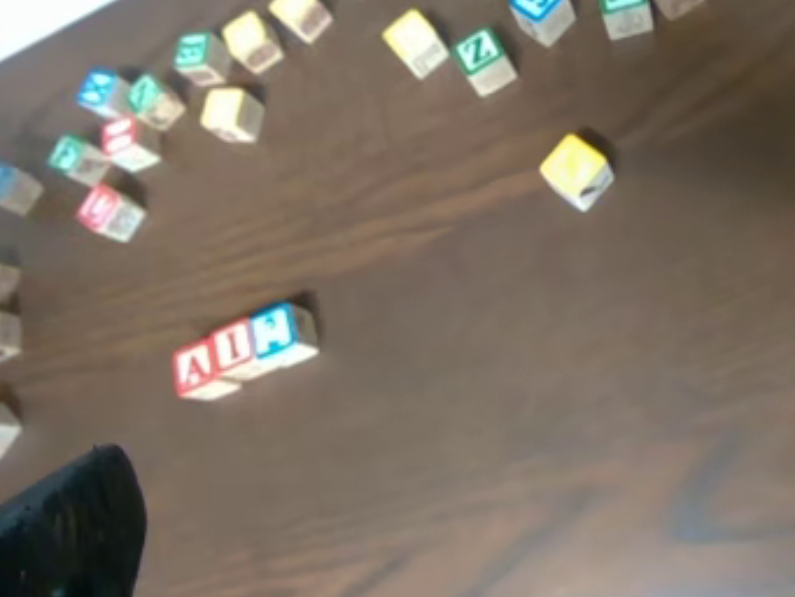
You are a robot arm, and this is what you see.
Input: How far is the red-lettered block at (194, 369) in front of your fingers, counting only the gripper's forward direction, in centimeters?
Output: 32.9 cm
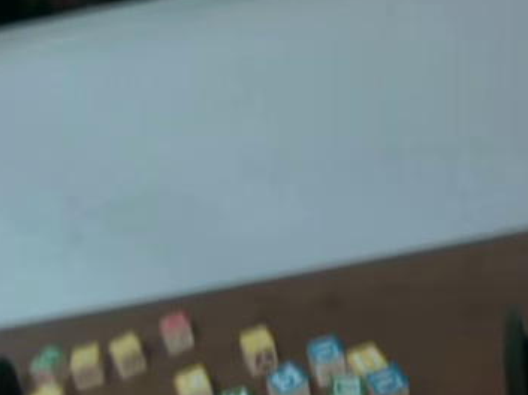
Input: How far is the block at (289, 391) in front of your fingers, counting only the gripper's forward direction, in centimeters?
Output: 26.3 cm
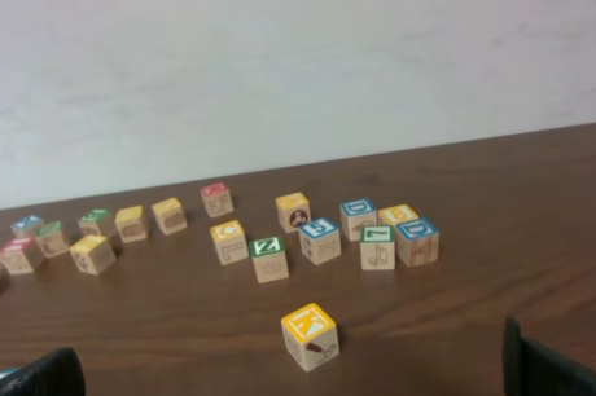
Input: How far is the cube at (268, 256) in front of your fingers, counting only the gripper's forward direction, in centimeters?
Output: 26.6 cm
